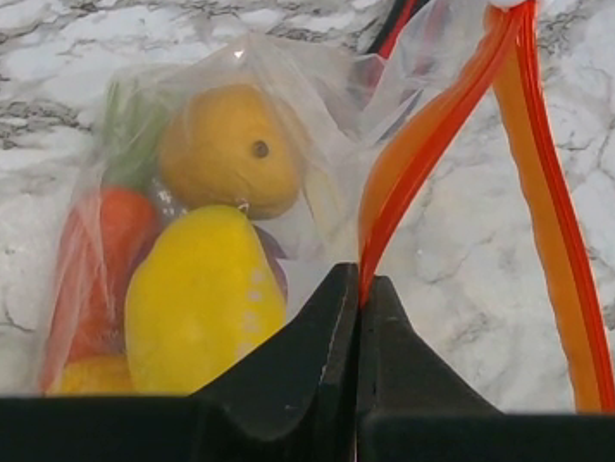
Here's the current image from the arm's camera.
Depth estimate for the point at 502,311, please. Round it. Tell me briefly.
The distance from the camera to the point at 502,311 is 40 cm.
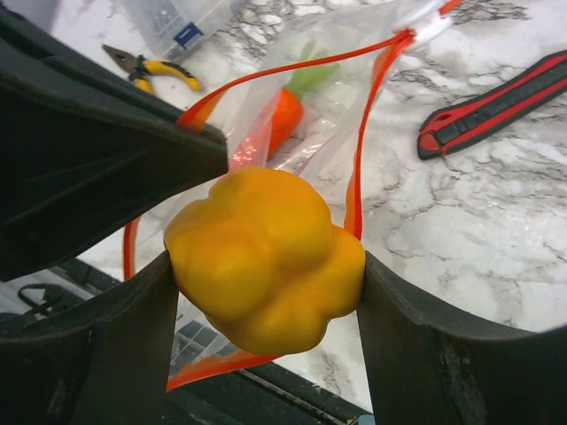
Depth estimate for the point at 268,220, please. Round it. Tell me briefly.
The distance from the camera to the point at 268,220 is 11 cm.
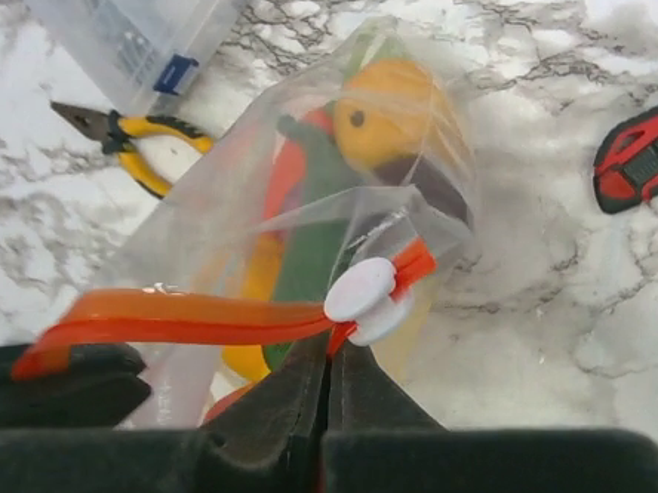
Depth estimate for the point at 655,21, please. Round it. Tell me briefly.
The distance from the camera to the point at 655,21 is 28 cm.
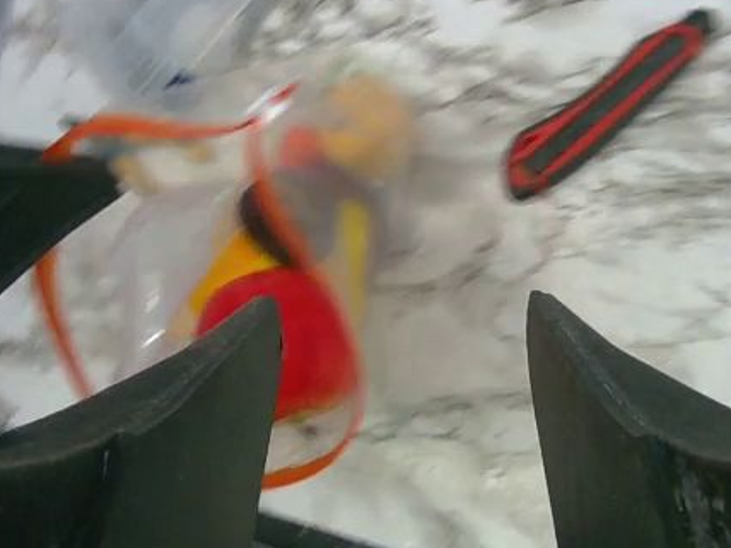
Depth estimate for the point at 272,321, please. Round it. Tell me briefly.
The distance from the camera to the point at 272,321 is 14 cm.
